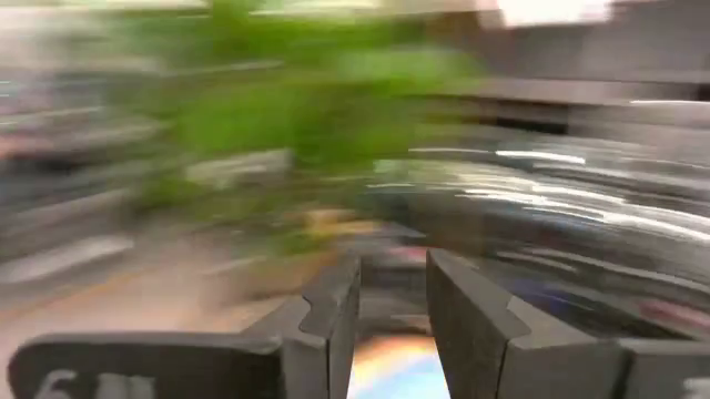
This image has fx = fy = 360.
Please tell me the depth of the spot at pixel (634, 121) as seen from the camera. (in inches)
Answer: approximately 37.9 inches
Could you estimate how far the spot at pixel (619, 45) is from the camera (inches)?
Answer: approximately 40.0 inches
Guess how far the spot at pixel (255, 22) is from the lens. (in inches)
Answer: approximately 45.0 inches
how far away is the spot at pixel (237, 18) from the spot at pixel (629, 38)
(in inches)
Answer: approximately 45.9 inches
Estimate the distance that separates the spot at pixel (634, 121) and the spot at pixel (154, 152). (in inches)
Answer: approximately 55.5 inches
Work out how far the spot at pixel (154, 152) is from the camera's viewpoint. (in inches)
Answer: approximately 44.9 inches
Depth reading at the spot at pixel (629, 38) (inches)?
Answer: approximately 39.7 inches
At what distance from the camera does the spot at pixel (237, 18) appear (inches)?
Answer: approximately 44.8 inches
